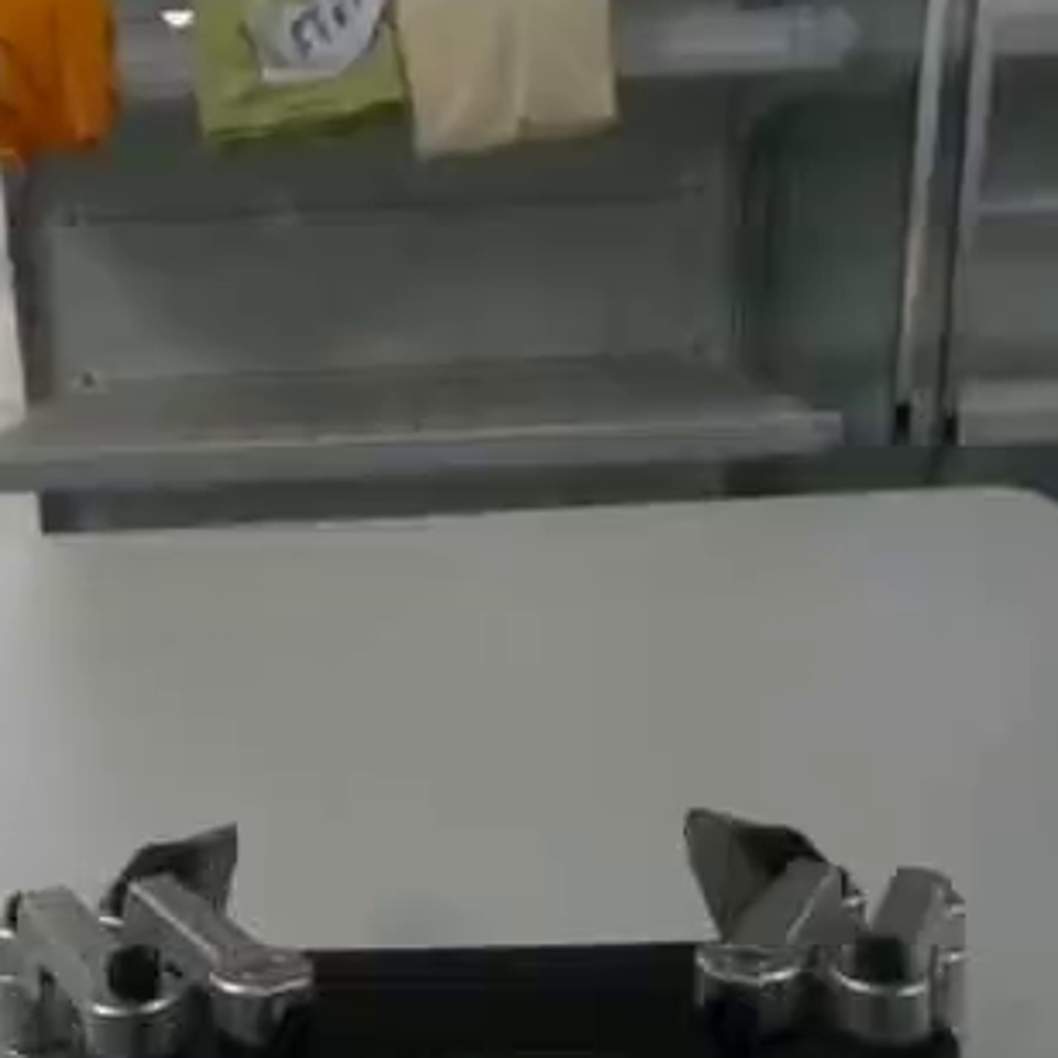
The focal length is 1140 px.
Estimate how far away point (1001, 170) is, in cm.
139.4
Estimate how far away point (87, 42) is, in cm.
102.1
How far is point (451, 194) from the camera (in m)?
1.413
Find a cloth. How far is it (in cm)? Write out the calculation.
Position in the image: (503, 22)
Edges: (408, 65), (609, 45)
Span in pixels = √((609 − 408)² + (65 − 45)²) = 202 px
Real span ≈ 18.4 cm
Distance from the camera = focal length × real span ÷ span in pixels = 1140 × 18.4 ÷ 202 = 103.8 cm
